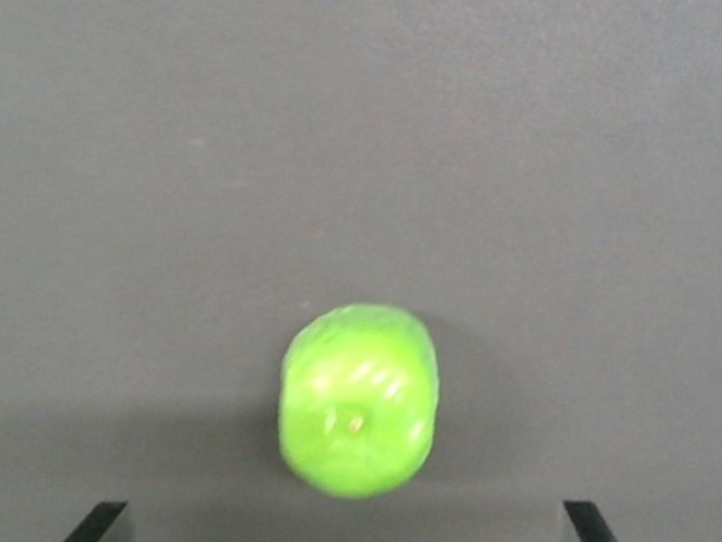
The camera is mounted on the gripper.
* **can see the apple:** 1
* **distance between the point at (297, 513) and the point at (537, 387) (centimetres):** 12.5
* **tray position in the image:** not in view
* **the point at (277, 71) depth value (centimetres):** 31.0
